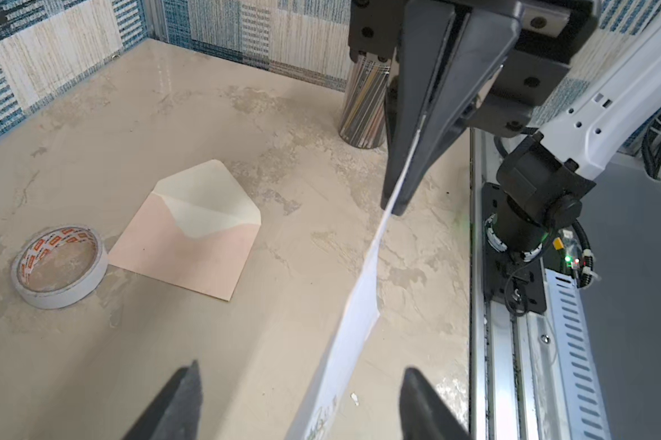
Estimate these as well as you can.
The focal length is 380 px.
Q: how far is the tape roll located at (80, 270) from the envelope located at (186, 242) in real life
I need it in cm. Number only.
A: 12.1
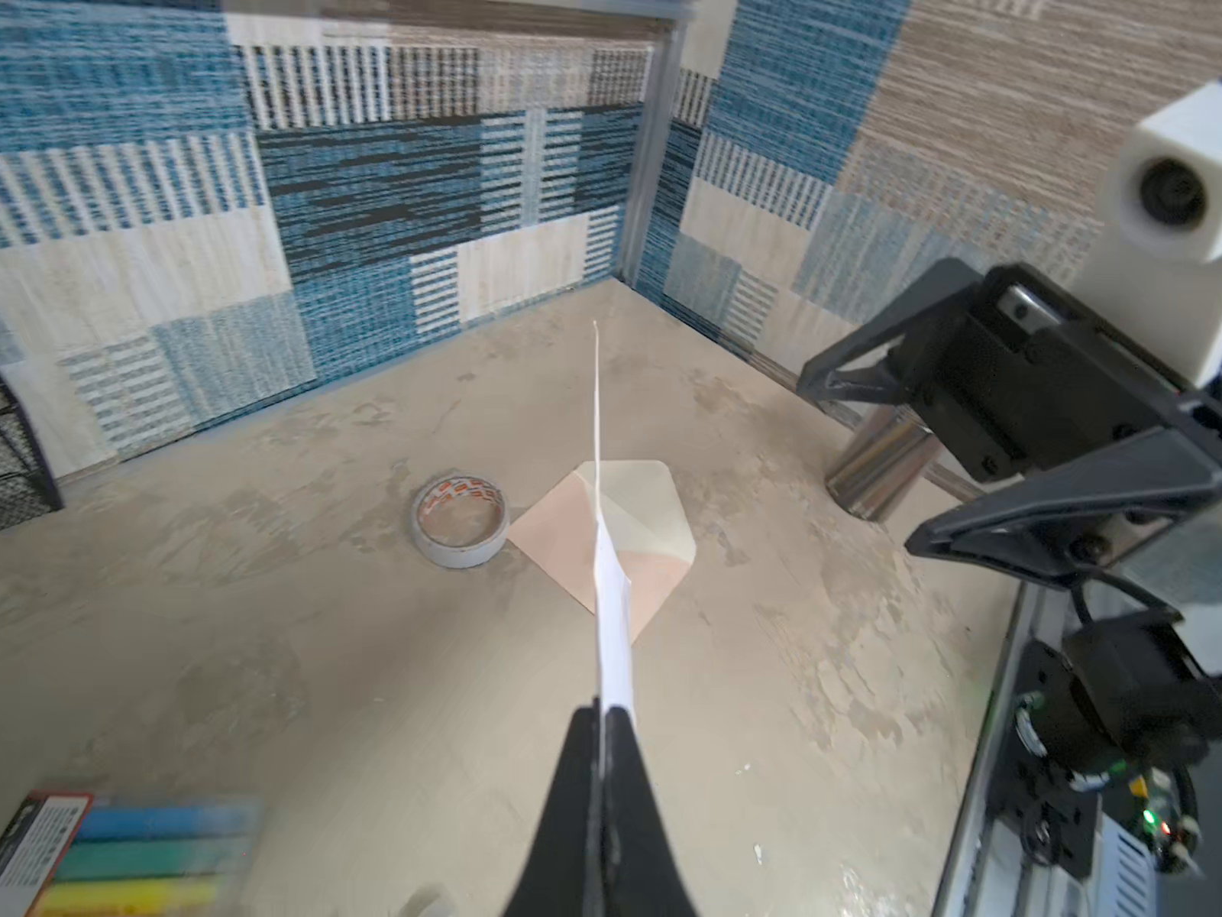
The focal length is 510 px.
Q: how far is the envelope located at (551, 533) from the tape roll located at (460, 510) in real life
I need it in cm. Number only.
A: 9.5
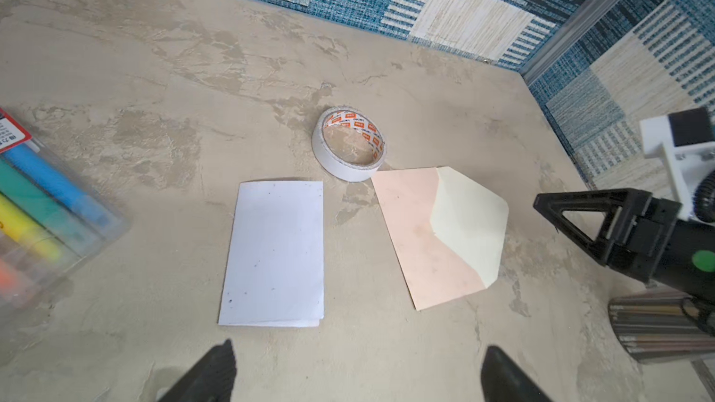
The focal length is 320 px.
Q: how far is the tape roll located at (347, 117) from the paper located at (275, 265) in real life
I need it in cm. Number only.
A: 20.5
